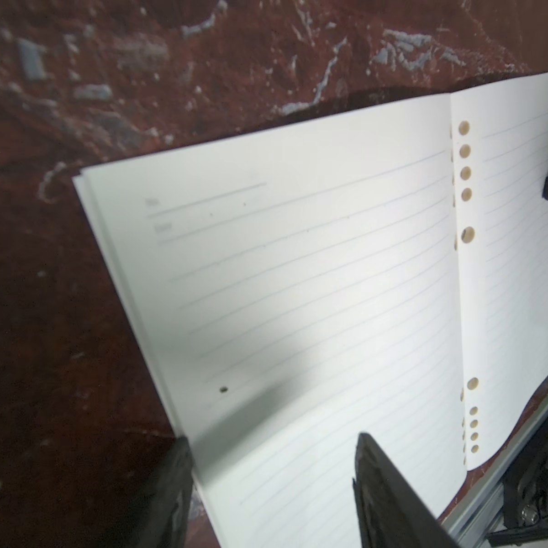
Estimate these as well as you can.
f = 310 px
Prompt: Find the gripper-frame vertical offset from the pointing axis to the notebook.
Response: 40 mm up

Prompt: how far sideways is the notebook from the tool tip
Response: 25 mm to the right

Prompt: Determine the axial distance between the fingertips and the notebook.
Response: 43 mm

